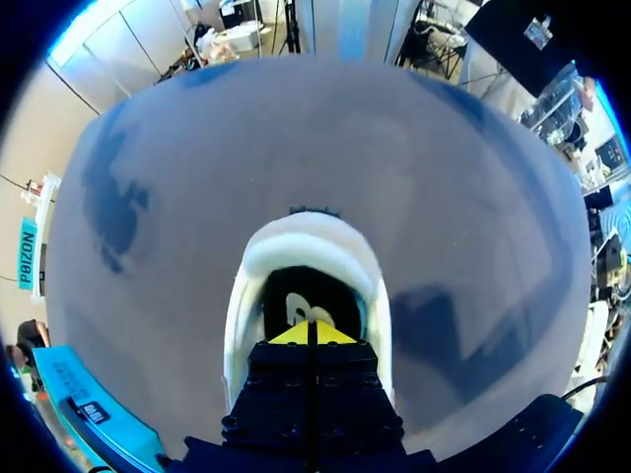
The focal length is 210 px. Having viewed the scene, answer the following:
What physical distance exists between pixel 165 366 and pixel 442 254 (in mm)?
332

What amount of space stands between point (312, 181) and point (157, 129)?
0.911 feet

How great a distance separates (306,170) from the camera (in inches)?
7.80

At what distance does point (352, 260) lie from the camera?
0.082m

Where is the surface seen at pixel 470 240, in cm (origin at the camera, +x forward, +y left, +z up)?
(17.9, -16.9, 0.0)

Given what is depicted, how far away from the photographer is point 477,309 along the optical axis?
165mm

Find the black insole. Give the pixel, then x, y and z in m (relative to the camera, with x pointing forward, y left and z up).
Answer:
[298, 310], at (0.106, 0.008, -0.037)

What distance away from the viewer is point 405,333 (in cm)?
16.7

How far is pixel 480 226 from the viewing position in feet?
0.594

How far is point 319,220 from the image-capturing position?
0.087 meters

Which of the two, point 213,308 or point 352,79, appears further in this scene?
point 352,79

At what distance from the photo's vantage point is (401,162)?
197 mm

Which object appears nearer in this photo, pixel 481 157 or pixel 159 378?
pixel 159 378

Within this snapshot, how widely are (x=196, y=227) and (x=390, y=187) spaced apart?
0.662ft

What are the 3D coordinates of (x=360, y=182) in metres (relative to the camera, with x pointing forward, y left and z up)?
(0.194, -0.045, 0.057)

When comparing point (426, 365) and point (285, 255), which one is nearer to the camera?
point (285, 255)

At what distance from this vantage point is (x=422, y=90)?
0.722ft

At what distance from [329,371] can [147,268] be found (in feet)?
0.774
